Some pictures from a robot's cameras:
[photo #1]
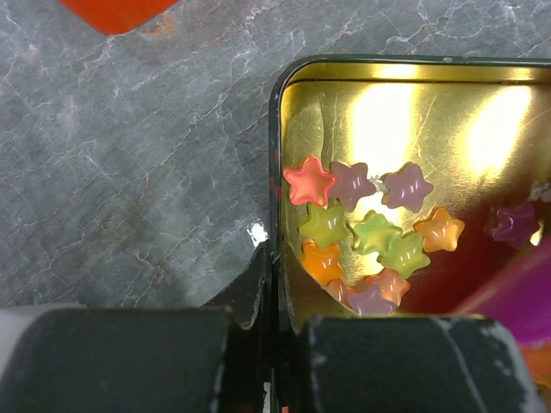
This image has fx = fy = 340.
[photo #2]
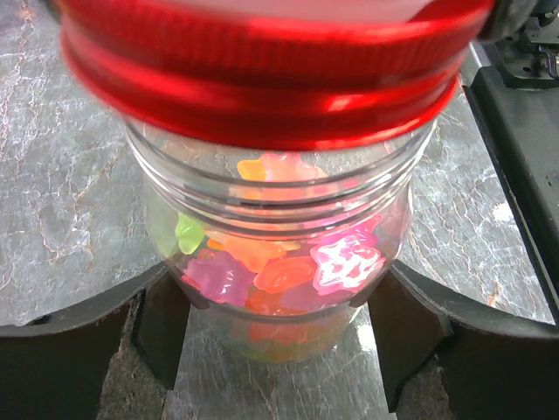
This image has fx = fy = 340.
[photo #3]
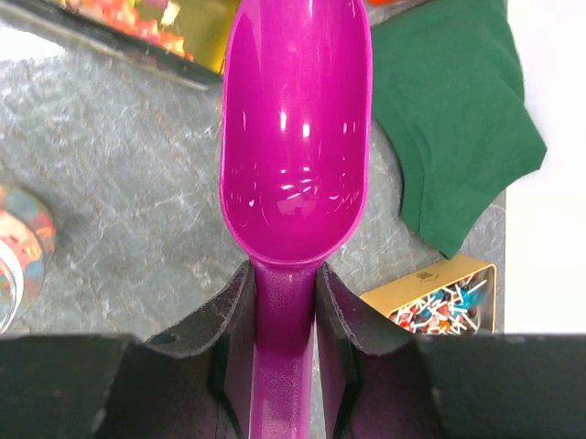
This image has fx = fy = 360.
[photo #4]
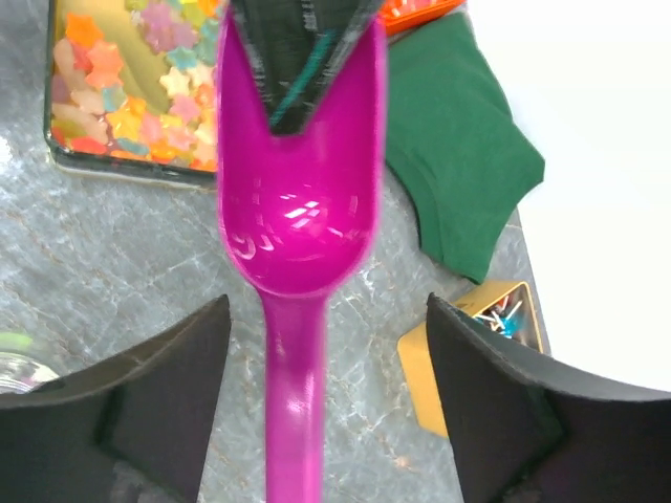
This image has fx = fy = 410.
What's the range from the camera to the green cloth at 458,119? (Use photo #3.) 41.7 centimetres
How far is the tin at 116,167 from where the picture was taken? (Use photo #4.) 26.0 centimetres
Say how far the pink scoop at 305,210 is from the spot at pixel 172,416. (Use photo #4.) 9.0 centimetres
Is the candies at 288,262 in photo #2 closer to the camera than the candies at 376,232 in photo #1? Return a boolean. True
